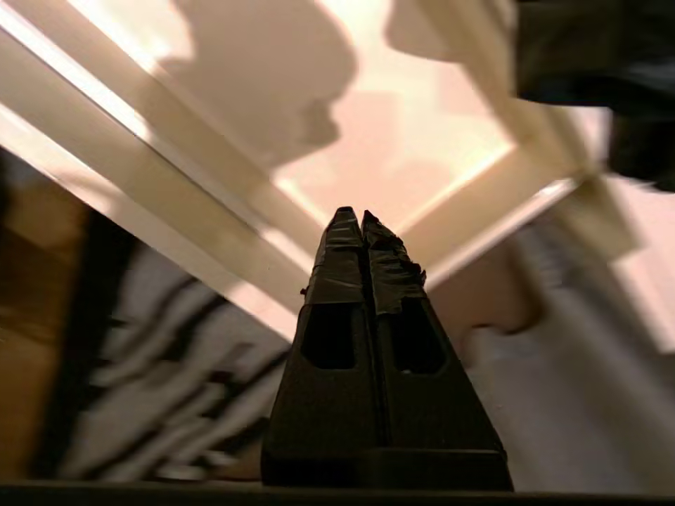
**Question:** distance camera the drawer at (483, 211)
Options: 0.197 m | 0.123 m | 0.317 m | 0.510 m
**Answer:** 0.317 m

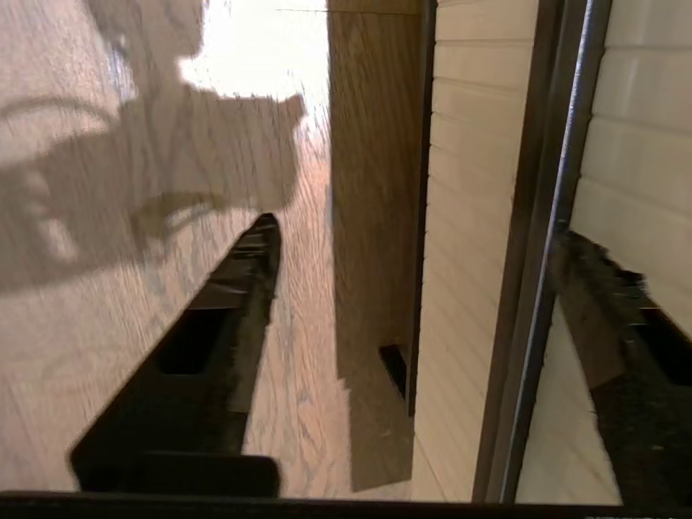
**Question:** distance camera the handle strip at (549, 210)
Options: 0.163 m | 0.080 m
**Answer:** 0.163 m

